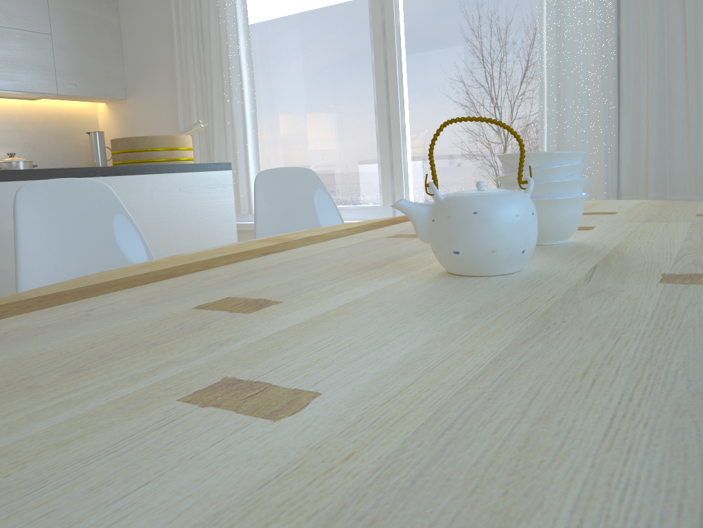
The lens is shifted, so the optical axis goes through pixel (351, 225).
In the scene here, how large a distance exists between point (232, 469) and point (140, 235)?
1414 millimetres

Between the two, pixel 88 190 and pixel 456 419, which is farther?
pixel 88 190

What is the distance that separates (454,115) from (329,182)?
38.5 inches

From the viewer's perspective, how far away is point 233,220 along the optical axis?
3031 mm

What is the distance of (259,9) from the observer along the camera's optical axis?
421cm

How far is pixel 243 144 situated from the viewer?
424 cm

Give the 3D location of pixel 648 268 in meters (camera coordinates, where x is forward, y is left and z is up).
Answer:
(0.78, -0.38, -0.05)

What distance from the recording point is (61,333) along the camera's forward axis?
63cm

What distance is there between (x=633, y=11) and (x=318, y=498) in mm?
3134

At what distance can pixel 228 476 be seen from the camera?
308mm

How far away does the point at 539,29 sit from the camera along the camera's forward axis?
3.15 metres

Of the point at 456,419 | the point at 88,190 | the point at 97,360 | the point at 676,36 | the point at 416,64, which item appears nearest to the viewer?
the point at 456,419

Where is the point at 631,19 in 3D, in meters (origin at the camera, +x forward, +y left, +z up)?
(2.88, -1.33, 0.97)

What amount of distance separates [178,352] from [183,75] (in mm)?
4228

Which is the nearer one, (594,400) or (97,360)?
(594,400)

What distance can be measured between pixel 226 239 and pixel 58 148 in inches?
101

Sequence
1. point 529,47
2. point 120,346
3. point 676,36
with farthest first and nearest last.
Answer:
1. point 529,47
2. point 676,36
3. point 120,346

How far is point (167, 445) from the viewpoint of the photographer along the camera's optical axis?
35 cm

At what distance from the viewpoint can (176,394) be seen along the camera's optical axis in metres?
0.43

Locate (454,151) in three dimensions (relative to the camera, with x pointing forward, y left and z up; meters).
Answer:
(3.58, -0.61, 0.44)

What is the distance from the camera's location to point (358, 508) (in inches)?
10.7

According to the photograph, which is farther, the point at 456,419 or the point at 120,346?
the point at 120,346

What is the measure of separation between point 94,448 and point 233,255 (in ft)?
2.72
